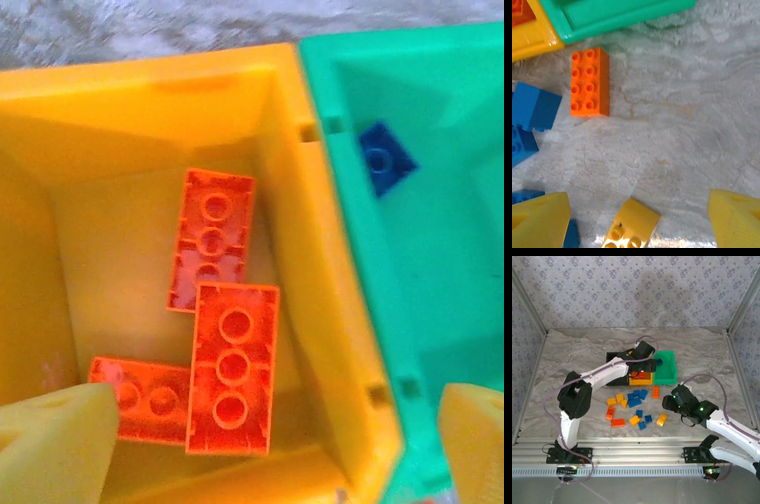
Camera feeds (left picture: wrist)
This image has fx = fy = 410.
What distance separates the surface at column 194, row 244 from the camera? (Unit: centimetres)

approximately 18.1 centimeters

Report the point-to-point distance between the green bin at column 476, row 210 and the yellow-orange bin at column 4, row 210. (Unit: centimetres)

approximately 22.6 centimeters

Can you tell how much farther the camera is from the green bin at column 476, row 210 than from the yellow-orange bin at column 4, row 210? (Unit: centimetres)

approximately 7.9 centimeters

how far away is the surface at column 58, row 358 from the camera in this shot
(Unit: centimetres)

approximately 16.4 centimeters

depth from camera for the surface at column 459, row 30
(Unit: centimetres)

approximately 15.3 centimeters

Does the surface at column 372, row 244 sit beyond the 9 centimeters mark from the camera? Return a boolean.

true

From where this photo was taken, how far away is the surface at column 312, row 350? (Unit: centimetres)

approximately 16.7 centimeters

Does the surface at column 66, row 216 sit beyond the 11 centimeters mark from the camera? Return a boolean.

true

